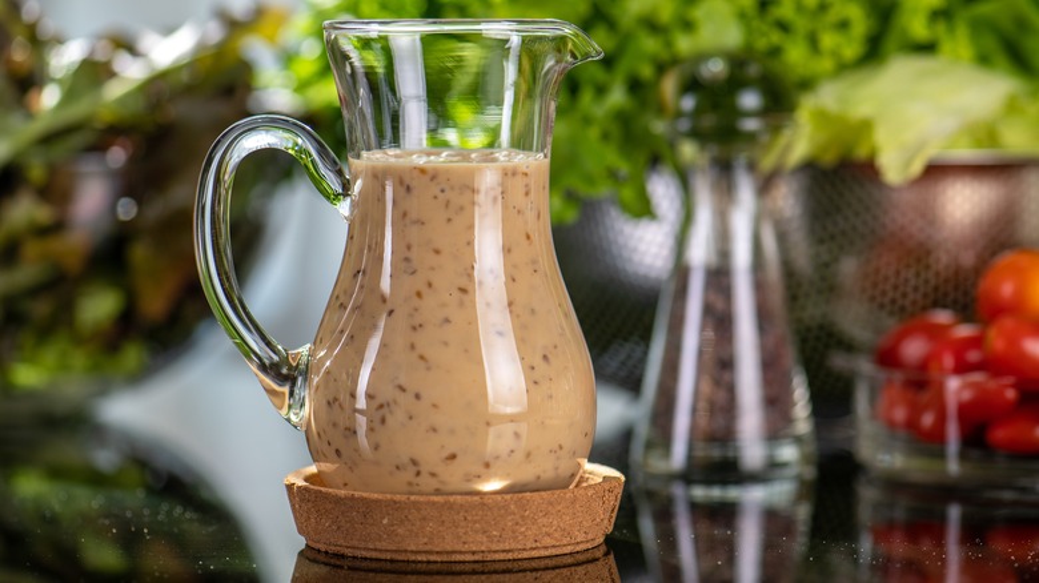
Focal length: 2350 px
Prompt: Tell me if the pitcher handle at (219,253) would slide into a 8 centimeters opening without touching the sides. Yes or no?
Response: Yes

Prompt: What is the maximum extent of the pitcher handle at (219,253), in cm?
Response: 9.5 centimeters

Prompt: Which of the glass bottle at (723,296) and the pitcher handle at (219,253) is at the front, depth-wise?
Response: The pitcher handle

Prompt: Need the cork coaster at (456,519)'s length. (in cm)
Response: 9.8 centimeters

Prompt: Roughly how far is the glass pitcher at (426,264) from the pitcher handle at (219,253) in the actual scene, in cm?
Response: 7.2 centimeters

Prompt: Measure the glass bottle at (723,296) for me, longest side. (in cm)
Response: 16.2 centimeters

